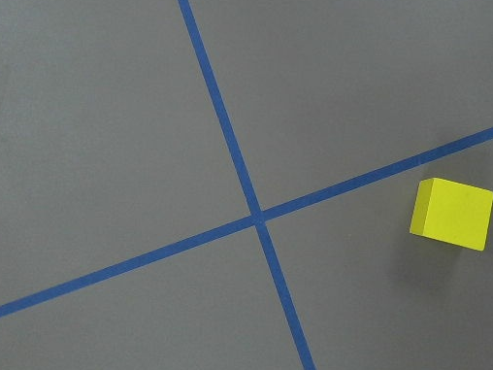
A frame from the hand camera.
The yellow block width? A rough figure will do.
0.06 m.
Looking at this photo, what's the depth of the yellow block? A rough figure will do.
0.37 m.
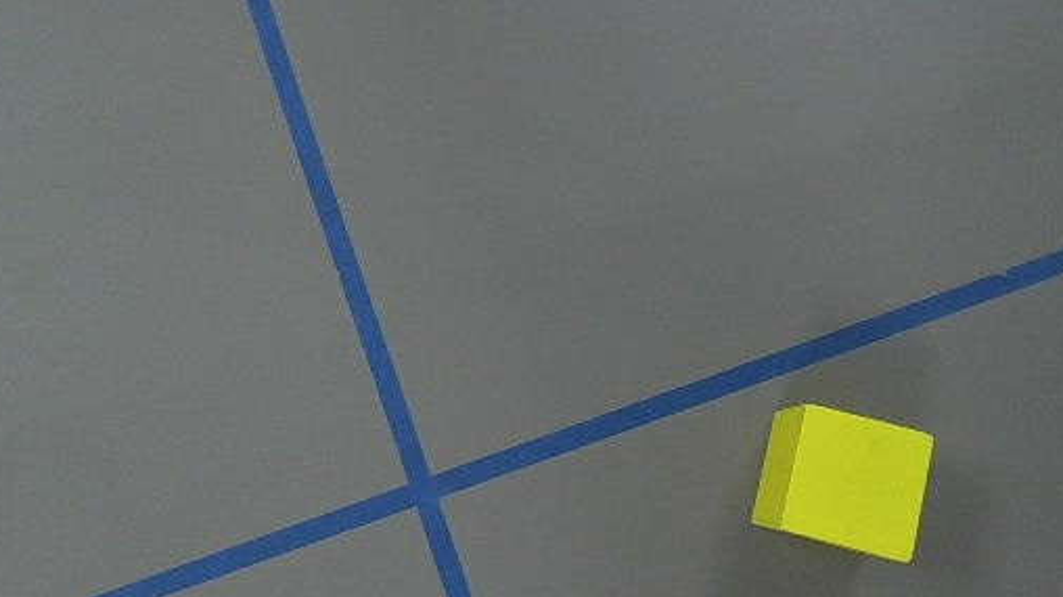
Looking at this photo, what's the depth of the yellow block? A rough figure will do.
0.37 m.
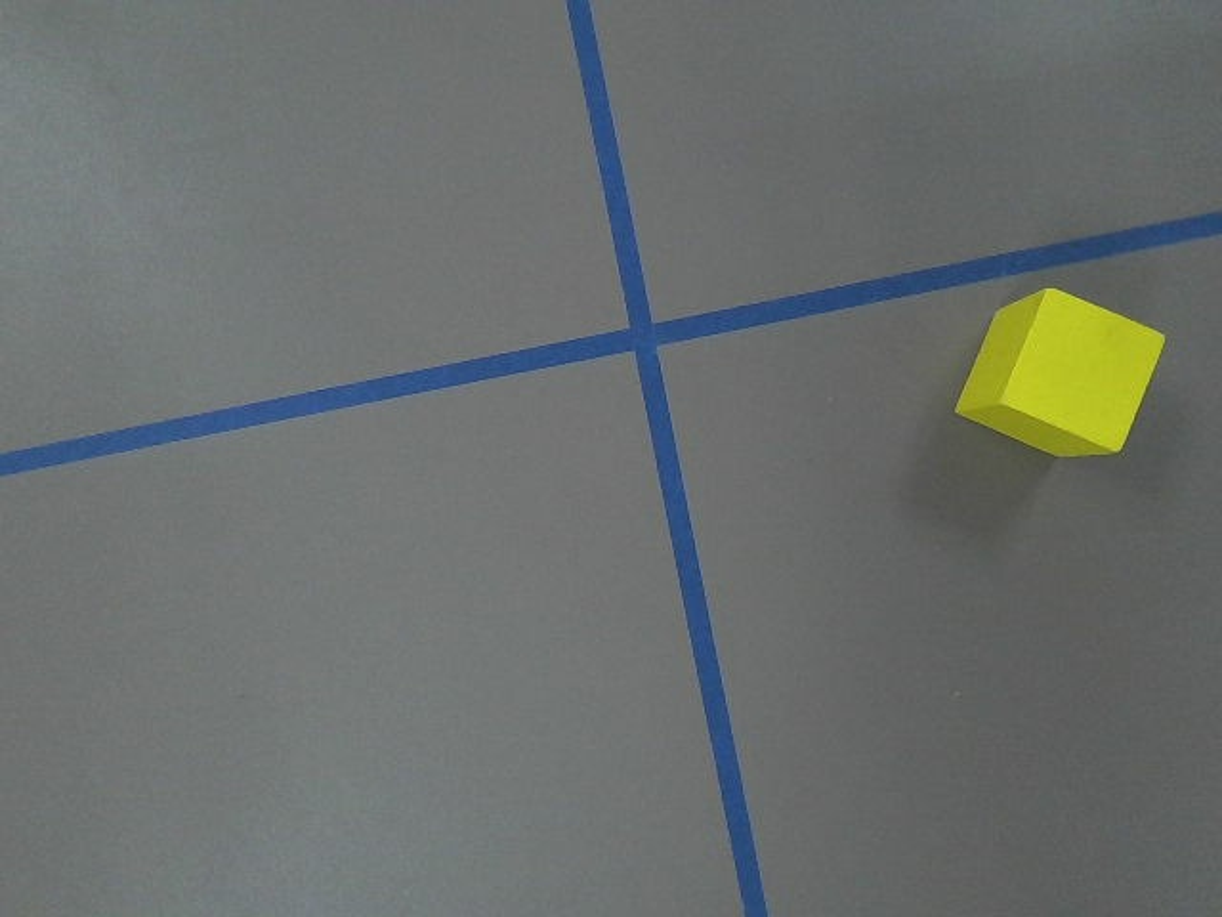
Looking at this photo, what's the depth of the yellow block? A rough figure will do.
0.34 m.
